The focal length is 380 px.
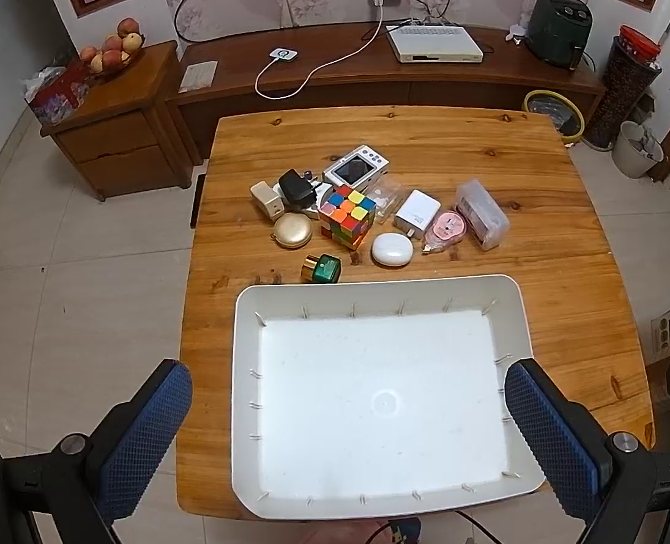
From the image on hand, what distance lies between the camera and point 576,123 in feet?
3.635

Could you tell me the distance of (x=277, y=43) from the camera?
3.972 feet

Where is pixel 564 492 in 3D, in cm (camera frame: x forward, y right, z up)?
(6.6, 5.4, -5.4)

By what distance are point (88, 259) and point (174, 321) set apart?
1.657ft

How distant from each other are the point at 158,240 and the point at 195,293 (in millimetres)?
927

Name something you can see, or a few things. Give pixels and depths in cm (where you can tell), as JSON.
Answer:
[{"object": "gold compact", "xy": [290, 230], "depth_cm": 49.1}, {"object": "black adapter", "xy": [297, 186], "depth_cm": 48.9}, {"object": "white oval case", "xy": [391, 249], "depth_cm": 47.1}, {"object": "white charger", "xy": [416, 212], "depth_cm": 48.7}, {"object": "pink tape dispenser", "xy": [445, 229], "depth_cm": 48.4}, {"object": "clear box", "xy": [482, 214]}]

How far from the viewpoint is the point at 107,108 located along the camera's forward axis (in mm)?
955

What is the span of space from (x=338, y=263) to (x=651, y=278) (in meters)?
1.419

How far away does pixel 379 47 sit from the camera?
1.170 metres

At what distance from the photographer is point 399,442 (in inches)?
15.15

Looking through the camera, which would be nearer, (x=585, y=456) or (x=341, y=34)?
(x=585, y=456)

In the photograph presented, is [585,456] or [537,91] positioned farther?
[537,91]

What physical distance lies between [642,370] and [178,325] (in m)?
1.191

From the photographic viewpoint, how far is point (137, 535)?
0.817 m

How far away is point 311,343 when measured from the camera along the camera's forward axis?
43.9 cm

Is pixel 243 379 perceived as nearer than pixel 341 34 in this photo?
Yes

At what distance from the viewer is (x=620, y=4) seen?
0.940 m

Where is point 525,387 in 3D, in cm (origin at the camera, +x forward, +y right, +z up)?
(9.2, 5.3, -3.3)
